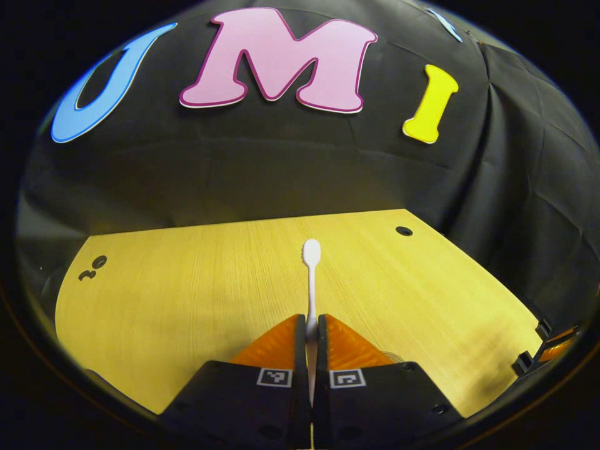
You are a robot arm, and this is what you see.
- Distance of the spot at pixel column 395, row 369 from the lens in inches? Return JSON.
- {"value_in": 2.2}
- Depth reading at the desktop at column 177, row 287 in inches? Return JSON.
- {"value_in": 11.9}
- Tell me the distance between the camera and the spot at pixel column 435, row 152. Answer in inches. Return JSON.
- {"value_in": 19.0}
- How far away does the spot at pixel column 382, row 245 sit from the point where this was shot in inches? Return JSON.
- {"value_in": 18.7}
- Estimate how far the spot at pixel column 155, row 147 lies from the spot at pixel column 382, row 245 in the physical scene. Answer in inches. Return JSON.
- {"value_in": 22.4}
- Estimate depth: the spot at pixel column 360, row 296. Answer in inches. Return JSON.
- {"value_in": 12.8}
- camera to the spot at pixel column 252, row 127 distance pls
Answer in inches. Return JSON.
- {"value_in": 12.8}
